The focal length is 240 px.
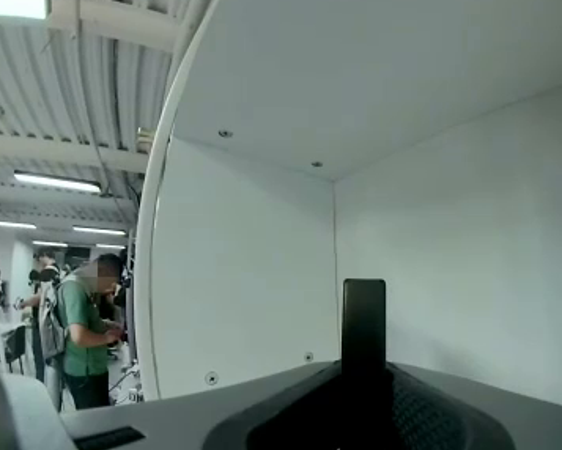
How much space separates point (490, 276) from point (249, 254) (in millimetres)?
266

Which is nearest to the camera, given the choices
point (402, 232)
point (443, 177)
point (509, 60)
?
point (509, 60)

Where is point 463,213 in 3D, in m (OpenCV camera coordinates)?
(0.175, -0.016, 0.186)

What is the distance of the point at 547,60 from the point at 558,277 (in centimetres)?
18.3

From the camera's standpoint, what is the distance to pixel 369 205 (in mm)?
305

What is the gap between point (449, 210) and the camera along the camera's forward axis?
20.1cm

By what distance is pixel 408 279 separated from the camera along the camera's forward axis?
0.236m

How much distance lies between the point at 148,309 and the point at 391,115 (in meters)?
0.311

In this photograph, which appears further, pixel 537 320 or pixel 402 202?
pixel 402 202

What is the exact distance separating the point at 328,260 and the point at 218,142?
8.48 inches

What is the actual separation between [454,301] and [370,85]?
0.221 metres

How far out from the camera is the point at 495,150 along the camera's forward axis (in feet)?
0.529

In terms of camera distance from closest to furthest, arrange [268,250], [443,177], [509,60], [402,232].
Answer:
[509,60] < [443,177] < [402,232] < [268,250]

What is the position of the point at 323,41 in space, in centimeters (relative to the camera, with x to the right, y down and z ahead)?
(2.1, -13.3, 15.2)

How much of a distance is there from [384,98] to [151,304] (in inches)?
11.83

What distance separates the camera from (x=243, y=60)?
7.01 inches

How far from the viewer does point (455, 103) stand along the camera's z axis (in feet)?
0.561

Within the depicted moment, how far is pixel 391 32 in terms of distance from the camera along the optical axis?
0.426 ft

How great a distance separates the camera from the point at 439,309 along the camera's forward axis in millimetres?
196

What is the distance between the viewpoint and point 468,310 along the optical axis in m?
0.168

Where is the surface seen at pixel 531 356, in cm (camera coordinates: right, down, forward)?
(20.1, 11.2, 10.6)

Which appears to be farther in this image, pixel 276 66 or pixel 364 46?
pixel 276 66

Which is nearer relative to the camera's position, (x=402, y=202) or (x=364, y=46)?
(x=364, y=46)
